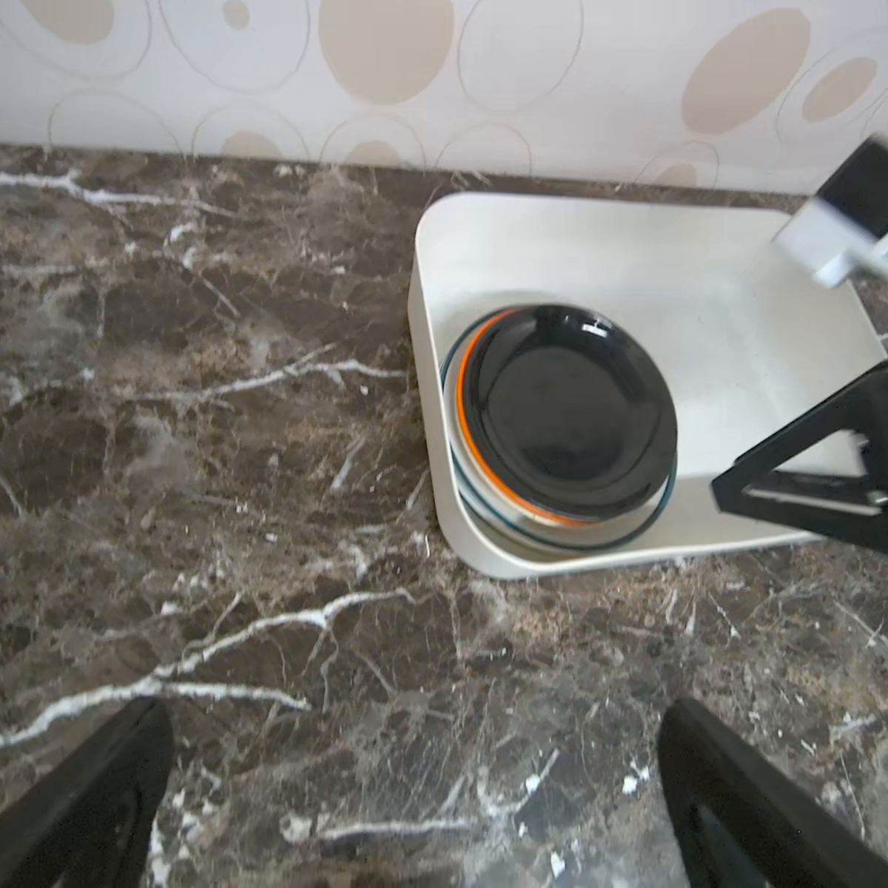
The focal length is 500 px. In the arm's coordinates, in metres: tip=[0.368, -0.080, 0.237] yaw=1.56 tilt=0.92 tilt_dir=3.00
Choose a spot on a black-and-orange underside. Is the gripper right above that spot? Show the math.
Black-and-orange underside: pixel (562, 413)
Spot straight below the gripper: (343, 708)
Offset right in the picture ≈ 0.138 m
Offset up in the picture ≈ 0.171 m
Picture right, in the arm's axes = (cos(yaw), sin(yaw)) = (cos(1.56), sin(1.56)) = (0.011, 1.000)
Picture up, in the arm's axes = (-sin(yaw), cos(yaw)) = (-1.000, 0.011)
Move = offset right · picture right + offset up · picture up = 0.138 · (0.011, 1.000) + 0.171 · (-1.000, 0.011) = (-0.169, 0.140) m
New position = tip + move = (0.368, -0.080) + (-0.169, 0.140) = (0.199, 0.060) m
Length of the move = √((-0.169)² + 0.140²) = 0.219 m
Lined up (within 0.02 m)? 0.219 ≥ 0.02, so no
